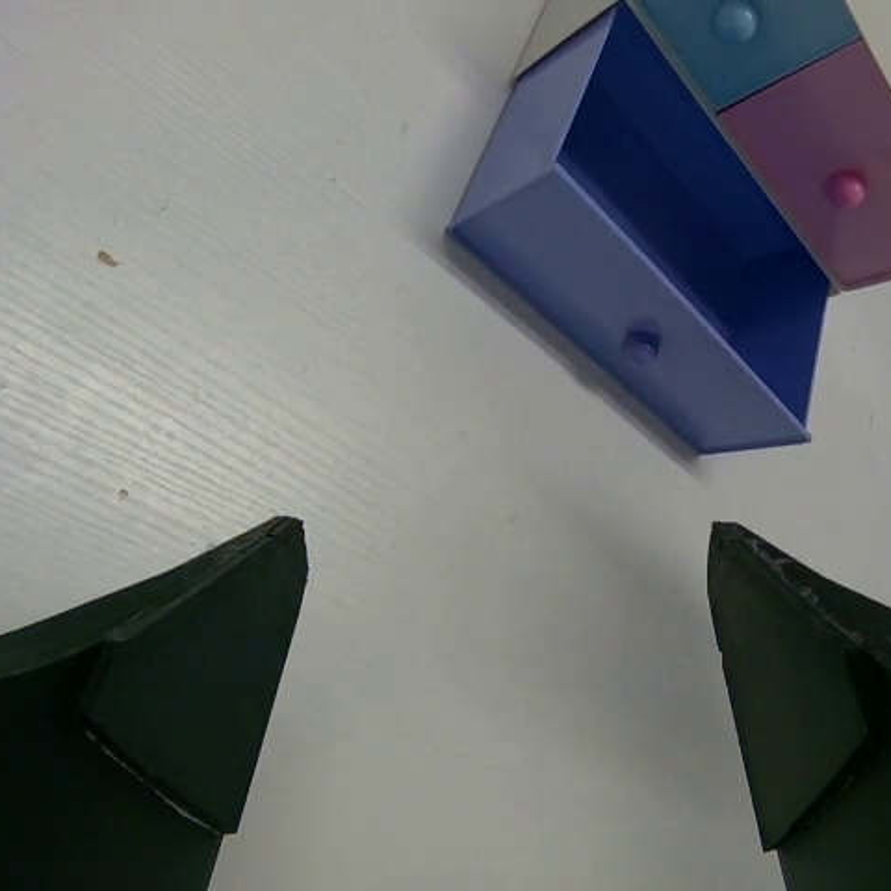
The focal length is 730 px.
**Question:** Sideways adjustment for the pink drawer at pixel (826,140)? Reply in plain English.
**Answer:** 0.155 meters right to line up with the pink drawer at pixel (826,140).

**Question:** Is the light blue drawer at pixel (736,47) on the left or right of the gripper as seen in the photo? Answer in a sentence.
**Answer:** I'm going with right.

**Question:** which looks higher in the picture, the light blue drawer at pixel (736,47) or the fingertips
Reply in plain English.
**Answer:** In the picture, the light blue drawer at pixel (736,47) appears higher than the fingertips.

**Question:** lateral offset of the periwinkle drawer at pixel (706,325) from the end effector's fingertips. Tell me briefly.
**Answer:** Around 0.090 meters right.

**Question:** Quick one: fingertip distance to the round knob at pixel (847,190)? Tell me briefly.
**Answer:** Something like 0.329 meters.

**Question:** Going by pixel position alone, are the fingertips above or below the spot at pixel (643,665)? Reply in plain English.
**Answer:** In the photo, the fingertips are above the spot at pixel (643,665).

